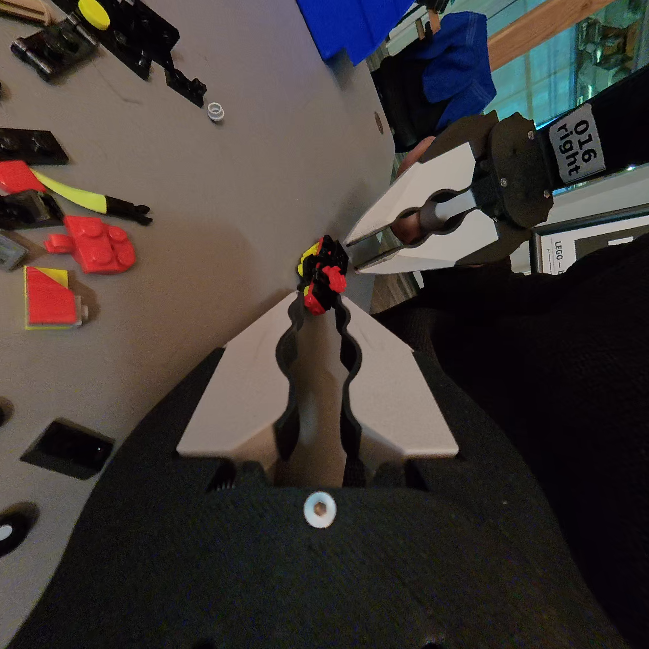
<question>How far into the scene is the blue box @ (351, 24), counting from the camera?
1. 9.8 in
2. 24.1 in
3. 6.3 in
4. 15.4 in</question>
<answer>1</answer>
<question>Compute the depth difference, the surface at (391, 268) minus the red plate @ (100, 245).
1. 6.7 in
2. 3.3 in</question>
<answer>2</answer>
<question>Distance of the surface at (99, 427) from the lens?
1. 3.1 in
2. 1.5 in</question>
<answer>1</answer>
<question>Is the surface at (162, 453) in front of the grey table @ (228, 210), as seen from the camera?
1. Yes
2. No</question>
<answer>1</answer>
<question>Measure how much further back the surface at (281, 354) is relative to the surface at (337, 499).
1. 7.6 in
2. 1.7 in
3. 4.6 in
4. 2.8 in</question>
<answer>2</answer>
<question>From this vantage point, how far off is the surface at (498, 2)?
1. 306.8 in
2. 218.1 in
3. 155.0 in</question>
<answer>3</answer>
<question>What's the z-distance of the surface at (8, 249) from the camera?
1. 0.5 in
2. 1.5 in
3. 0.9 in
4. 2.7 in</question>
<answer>4</answer>
